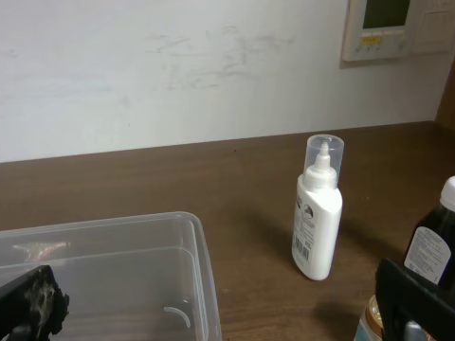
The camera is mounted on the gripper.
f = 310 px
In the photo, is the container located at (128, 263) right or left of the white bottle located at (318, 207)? left
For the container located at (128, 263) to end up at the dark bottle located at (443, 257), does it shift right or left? right
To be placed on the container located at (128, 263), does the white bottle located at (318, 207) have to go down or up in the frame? down
